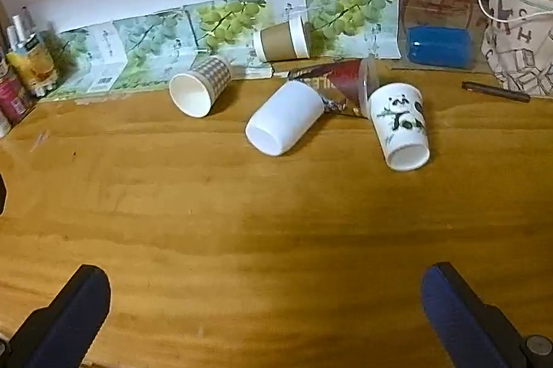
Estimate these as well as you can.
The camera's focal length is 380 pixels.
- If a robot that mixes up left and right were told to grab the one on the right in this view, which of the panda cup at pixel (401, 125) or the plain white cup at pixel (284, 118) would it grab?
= the plain white cup
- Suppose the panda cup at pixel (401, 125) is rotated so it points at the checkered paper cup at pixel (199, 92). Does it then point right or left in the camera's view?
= left
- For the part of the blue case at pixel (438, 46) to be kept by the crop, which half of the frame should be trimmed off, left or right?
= left
